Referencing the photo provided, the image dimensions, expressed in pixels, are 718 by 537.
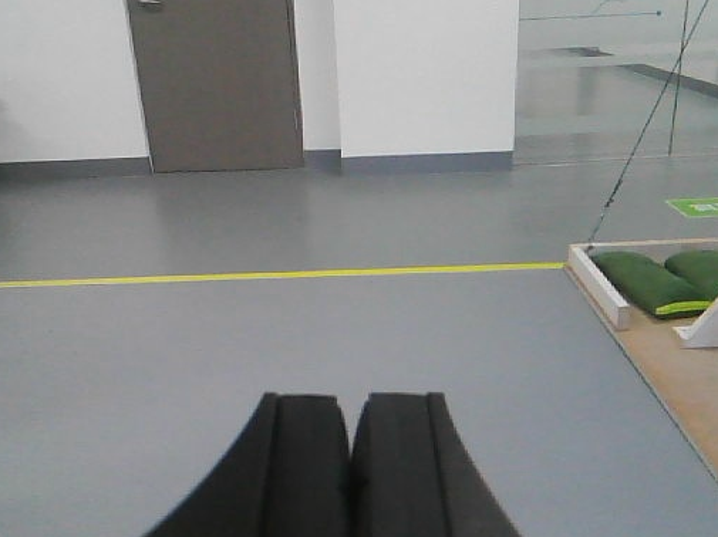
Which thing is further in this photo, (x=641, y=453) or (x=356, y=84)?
(x=356, y=84)

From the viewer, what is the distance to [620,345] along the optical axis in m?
1.999

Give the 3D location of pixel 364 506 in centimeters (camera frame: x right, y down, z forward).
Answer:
(0.1, 3.2, 9.6)

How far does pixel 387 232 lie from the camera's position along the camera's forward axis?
3015mm

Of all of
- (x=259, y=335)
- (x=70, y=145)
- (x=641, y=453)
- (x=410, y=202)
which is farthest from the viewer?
(x=70, y=145)

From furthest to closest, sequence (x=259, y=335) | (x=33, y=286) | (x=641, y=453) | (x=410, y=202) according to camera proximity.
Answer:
(x=410, y=202) → (x=33, y=286) → (x=259, y=335) → (x=641, y=453)

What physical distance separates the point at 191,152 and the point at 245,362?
96.07 inches

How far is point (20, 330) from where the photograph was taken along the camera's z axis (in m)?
2.285

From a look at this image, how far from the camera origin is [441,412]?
5.26 inches

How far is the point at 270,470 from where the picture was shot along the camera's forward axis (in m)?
0.103

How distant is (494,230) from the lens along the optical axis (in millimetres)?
2971

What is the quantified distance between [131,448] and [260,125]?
8.999 ft

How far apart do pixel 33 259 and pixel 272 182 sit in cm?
137.0

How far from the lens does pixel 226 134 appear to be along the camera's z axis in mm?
4113

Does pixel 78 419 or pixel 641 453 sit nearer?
pixel 641 453

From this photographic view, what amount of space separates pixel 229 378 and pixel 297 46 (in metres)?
2.526

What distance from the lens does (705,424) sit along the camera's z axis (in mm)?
1626

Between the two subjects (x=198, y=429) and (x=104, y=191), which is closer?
(x=198, y=429)

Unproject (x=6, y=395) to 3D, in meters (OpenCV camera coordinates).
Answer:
(-0.949, 0.342, 1.907)

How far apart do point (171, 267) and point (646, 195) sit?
7.237 feet

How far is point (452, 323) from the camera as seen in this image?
218.8cm

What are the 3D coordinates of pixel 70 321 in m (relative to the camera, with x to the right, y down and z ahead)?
(-0.951, 0.175, 2.328)

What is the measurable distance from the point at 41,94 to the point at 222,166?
3.532ft
